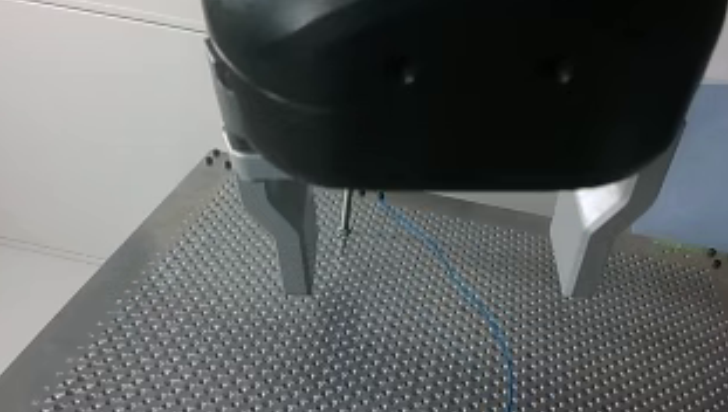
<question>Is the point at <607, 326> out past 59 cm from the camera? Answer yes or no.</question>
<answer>Yes.</answer>
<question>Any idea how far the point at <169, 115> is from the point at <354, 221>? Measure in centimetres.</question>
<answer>81.2 cm.</answer>
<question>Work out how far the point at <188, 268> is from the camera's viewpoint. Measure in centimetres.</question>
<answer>86.5 cm.</answer>
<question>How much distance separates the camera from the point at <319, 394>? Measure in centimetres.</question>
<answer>70.7 cm.</answer>
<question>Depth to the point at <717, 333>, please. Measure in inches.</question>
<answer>34.2 in.</answer>
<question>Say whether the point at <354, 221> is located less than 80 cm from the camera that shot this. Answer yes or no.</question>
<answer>No.</answer>
